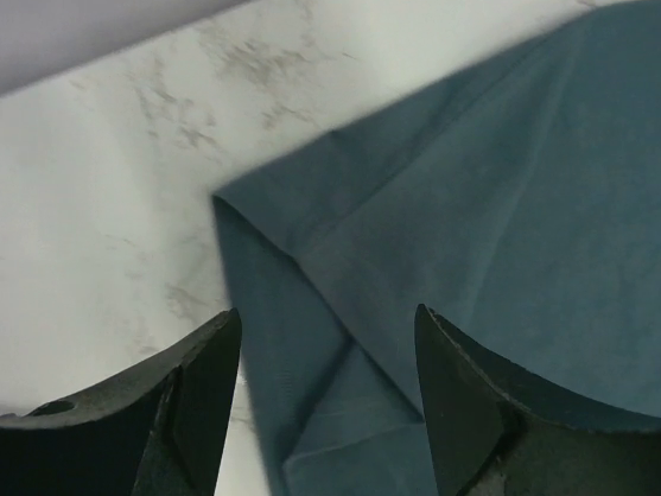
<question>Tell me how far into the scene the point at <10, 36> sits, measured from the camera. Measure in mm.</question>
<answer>187</answer>
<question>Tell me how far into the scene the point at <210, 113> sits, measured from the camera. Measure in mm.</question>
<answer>219</answer>
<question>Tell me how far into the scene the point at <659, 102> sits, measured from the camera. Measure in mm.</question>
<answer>243</answer>
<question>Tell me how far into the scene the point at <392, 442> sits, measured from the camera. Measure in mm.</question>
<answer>226</answer>
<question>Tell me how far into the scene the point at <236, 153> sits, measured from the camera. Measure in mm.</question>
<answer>220</answer>
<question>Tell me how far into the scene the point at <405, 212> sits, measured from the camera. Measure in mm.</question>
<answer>223</answer>
